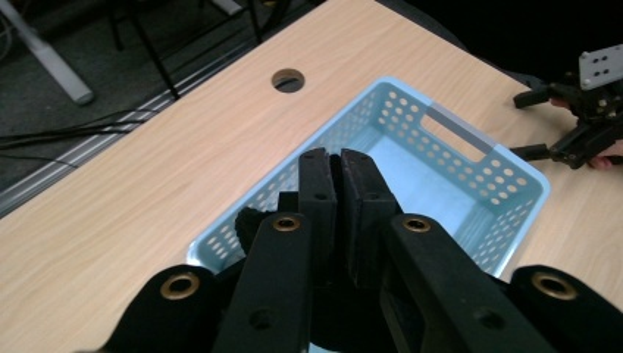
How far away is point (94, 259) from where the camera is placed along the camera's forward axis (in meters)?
0.344

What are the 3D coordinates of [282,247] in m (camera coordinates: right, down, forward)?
(-0.006, 0.015, 0.068)

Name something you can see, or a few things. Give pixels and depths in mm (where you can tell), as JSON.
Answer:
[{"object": "black sock", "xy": [247, 221]}, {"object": "basket", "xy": [454, 130], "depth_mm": 352}]

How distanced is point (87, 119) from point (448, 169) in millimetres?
1342

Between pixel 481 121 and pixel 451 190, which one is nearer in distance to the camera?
pixel 451 190

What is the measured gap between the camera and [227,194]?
15.19 inches

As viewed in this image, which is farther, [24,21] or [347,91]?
[24,21]

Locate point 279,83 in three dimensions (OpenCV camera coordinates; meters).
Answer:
(-0.047, -0.140, 0.476)

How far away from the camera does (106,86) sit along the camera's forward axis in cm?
129.6

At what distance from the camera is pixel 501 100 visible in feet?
1.570

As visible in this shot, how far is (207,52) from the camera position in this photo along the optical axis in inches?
55.53

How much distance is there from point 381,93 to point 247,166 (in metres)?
0.188

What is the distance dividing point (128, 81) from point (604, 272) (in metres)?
1.533

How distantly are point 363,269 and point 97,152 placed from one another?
134.2cm

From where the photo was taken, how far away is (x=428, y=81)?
489mm

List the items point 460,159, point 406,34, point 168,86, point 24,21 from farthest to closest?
point 24,21
point 168,86
point 406,34
point 460,159

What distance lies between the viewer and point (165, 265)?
344 mm

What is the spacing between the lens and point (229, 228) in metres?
0.301
